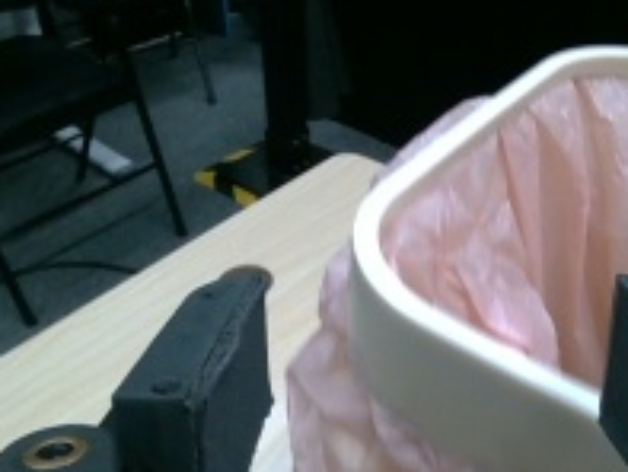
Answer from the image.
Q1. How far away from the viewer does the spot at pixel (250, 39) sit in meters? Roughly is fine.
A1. roughly 2.8 metres

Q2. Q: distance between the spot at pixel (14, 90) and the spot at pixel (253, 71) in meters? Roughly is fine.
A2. roughly 1.2 metres

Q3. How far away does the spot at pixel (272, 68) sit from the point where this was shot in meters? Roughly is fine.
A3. roughly 1.8 metres

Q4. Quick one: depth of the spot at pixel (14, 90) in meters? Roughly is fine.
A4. roughly 1.5 metres

